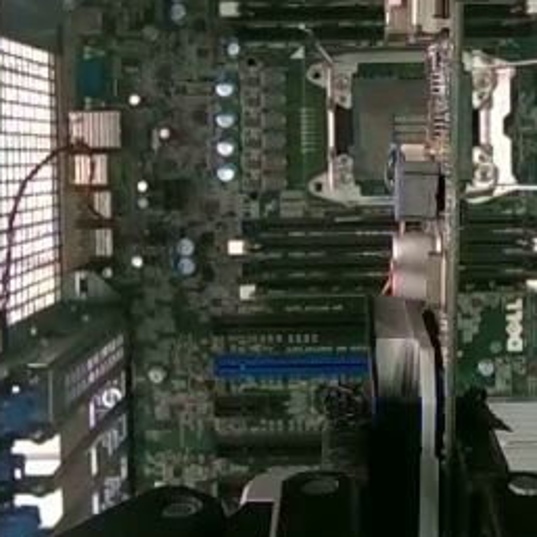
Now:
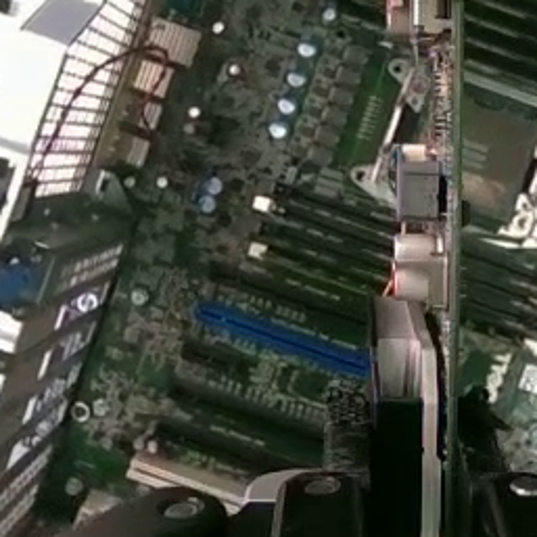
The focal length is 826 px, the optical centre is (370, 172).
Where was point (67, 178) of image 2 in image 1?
[44, 292]
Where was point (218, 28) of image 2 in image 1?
[135, 99]
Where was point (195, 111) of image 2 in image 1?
[143, 185]
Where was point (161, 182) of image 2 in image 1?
[137, 262]
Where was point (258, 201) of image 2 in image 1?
[232, 246]
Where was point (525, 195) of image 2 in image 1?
[478, 147]
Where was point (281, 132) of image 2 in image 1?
[229, 174]
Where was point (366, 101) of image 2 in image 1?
[298, 115]
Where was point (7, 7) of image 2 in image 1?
out of view
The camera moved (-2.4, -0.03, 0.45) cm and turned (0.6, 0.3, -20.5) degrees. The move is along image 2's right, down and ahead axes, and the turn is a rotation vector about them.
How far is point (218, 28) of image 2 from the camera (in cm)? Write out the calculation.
Match in image 1: (135, 99)
Lens distortion: small
Corrected for the turn = (135, 99) rotated by (-0.6, -0.3, 20.5) degrees = (170, 29)
Shift in x = 170 - 218 = -48 px
Pixels from centre = 170 - 370 = -200 px
Depth = (focal length × move right - pixels from centre × move ahead) / shift = (826 × (-2.4) - (-200) × 0.45) / (-48) = (-1982.4 - (-90)) / (-48) = -1892.4 / (-48) = 39.4 cm
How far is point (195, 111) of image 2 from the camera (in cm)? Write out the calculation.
Match in image 1: (143, 185)
Lens distortion: small
Corrected for the turn = (143, 185) rotated by (-0.6, -0.3, 20.5) degrees = (147, 112)
Shift in x = 147 - 195 = -48 px
Pixels from centre = 147 - 370 = -223 px
Depth = (focal length × move right - pixels from centre × move ahead) / shift = (826 × (-2.4) - (-223) × 0.45) / (-48) = (-1982.4 - (-100.35)) / (-48) = -1882.05 / (-48) = 39.2 cm
